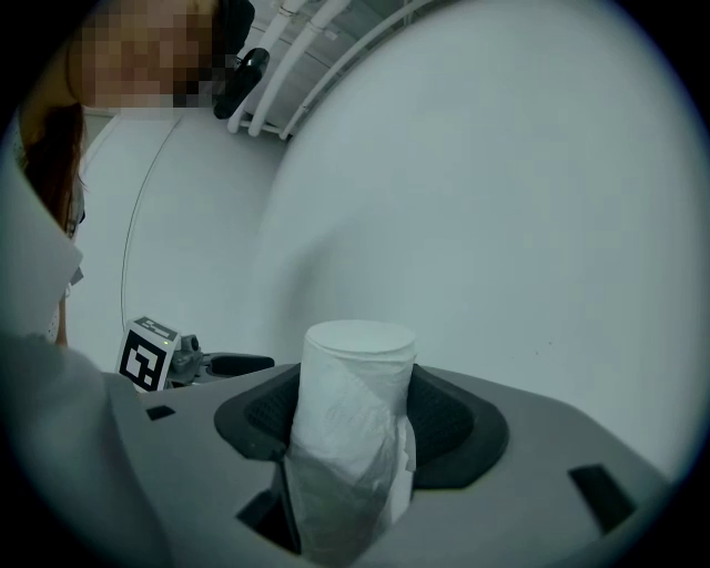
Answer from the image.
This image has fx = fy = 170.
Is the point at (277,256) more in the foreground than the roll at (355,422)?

No.

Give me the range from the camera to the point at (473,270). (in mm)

107 mm.

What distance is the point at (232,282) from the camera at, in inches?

34.6 in.

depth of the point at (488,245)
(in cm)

10.0 cm.

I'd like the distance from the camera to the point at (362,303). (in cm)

18.5 cm.

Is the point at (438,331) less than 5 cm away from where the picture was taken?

No.

